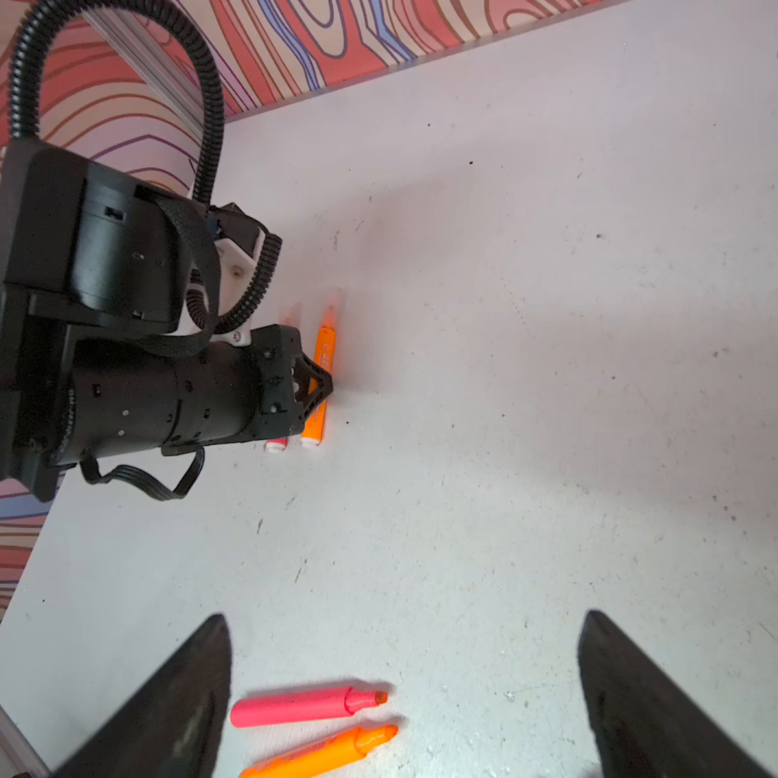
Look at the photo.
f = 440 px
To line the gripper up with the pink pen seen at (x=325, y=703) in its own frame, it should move 2 in to the left and 8 in down.
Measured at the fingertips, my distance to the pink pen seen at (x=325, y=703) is 9 in.
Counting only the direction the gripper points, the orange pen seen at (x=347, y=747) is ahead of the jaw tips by 3 in.
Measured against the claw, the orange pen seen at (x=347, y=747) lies left.
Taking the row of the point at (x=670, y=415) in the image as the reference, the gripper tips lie below it.
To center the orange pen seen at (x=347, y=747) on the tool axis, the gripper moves 1 in to the left and 8 in down.
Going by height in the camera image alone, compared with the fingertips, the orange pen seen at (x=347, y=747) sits lower.
